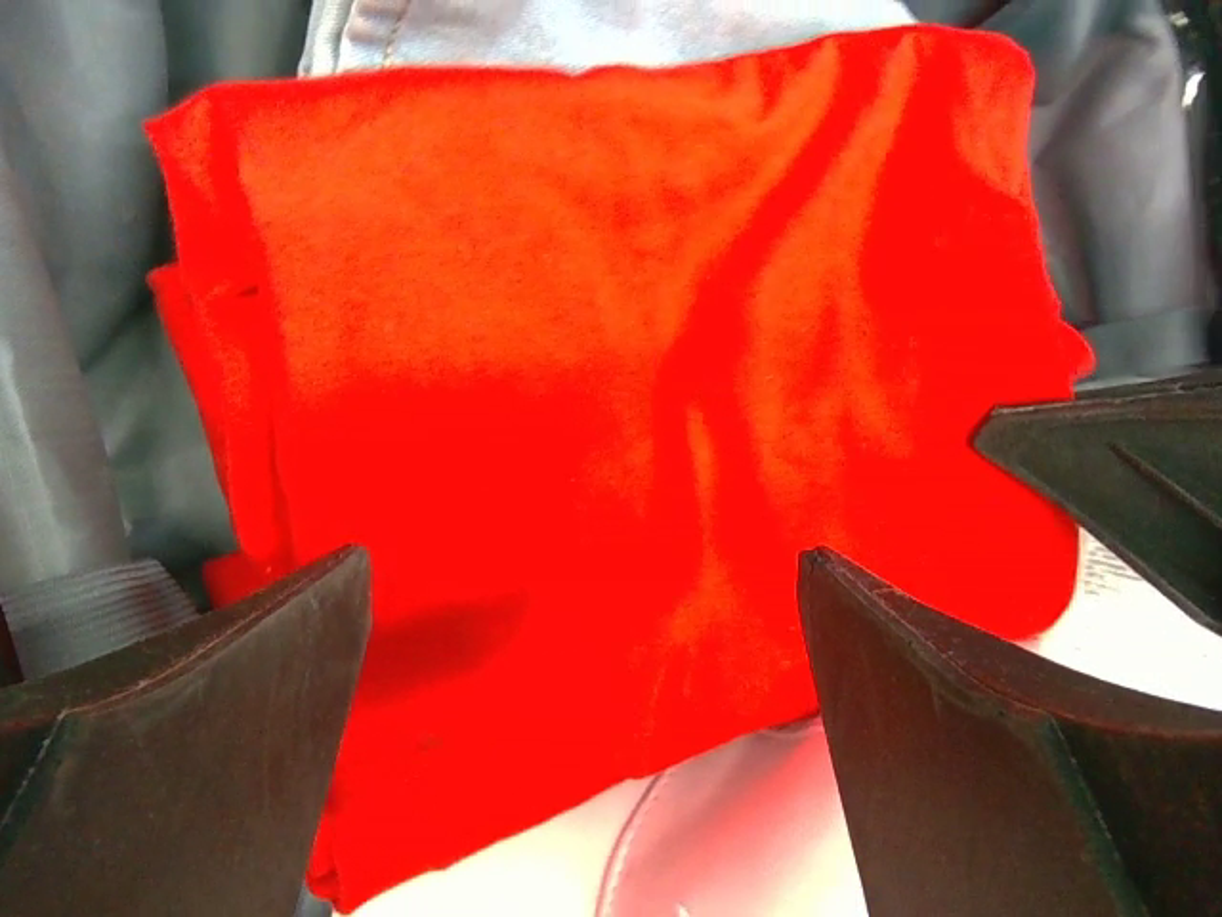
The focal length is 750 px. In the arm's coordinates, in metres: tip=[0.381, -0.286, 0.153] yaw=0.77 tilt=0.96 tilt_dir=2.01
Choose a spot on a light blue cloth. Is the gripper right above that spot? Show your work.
Light blue cloth: at (354, 33)
Spot straight below the gripper: (520, 545)
Error right in the image ~ -0.040 m
Error up in the image ~ 0.122 m
Image right, in the arm's axes = (cos(yaw), sin(yaw)) = (cos(0.77), sin(0.77)) = (0.718, 0.696)
Image up, in the arm's axes = (-sin(yaw), cos(yaw)) = (-0.696, 0.718)
Move = error right * image right + error up * image up = -0.040 * (0.718, 0.696) + 0.122 * (-0.696, 0.718) = (-0.114, 0.060) m
Target = tip + move = (0.381, -0.286) + (-0.114, 0.060) = (0.267, -0.226) m
Length of the move = sqrt((-0.114)**2 + 0.060**2) = 0.129 m
Lined up (within 0.02 m)? 0.129 >= 0.02, so no
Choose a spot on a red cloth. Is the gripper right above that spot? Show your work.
Red cloth: at (600, 342)
Spot straight below the gripper: (520, 545)
Error right in the image ~ 0.020 m
Error up in the image ~ 0.053 m
Image right, in the arm's axes = (cos(yaw), sin(yaw)) = (cos(0.77), sin(0.77)) = (0.718, 0.696)
Image up, in the arm's axes = (-sin(yaw), cos(yaw)) = (-0.696, 0.718)
Move = error right * image right + error up * image up = 0.020 * (0.718, 0.696) + 0.053 * (-0.696, 0.718) = (-0.023, 0.052) m
Target = tip + move = (0.381, -0.286) + (-0.023, 0.052) = (0.358, -0.234) m
Length of the move = sqrt((-0.023)**2 + 0.052**2) = 0.057 m
Lined up (within 0.02 m)? 0.057 >= 0.02, so no
